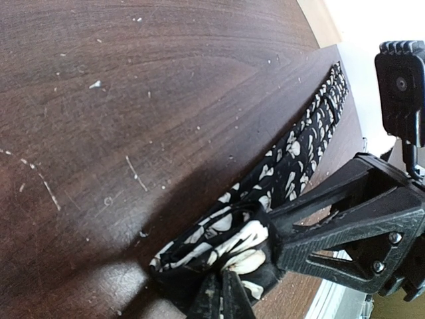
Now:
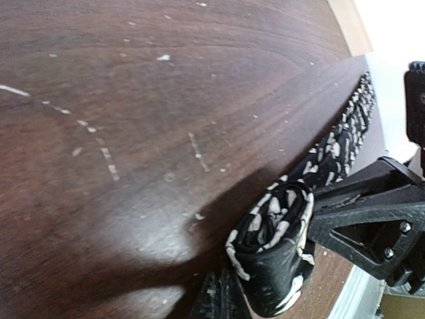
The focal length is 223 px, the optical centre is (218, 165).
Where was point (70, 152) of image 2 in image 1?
[17, 189]
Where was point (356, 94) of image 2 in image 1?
[324, 86]
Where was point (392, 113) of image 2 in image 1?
[367, 100]
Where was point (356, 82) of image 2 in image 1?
[326, 73]
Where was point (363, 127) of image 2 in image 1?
[332, 120]
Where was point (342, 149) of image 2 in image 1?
[304, 147]
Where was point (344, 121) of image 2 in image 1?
[308, 117]
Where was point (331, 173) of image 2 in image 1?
[292, 173]
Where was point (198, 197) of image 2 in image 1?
[140, 216]
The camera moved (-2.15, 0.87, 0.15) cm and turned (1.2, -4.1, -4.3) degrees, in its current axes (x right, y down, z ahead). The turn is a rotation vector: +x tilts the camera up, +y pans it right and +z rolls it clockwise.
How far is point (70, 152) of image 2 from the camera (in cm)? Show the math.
Same point in image 1: (17, 189)
Lens distortion: too large to triangulate
Depth ~ 6.2 cm
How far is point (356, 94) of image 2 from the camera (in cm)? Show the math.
Same point in image 1: (324, 86)
Lens distortion: too large to triangulate
Depth ~ 29.3 cm
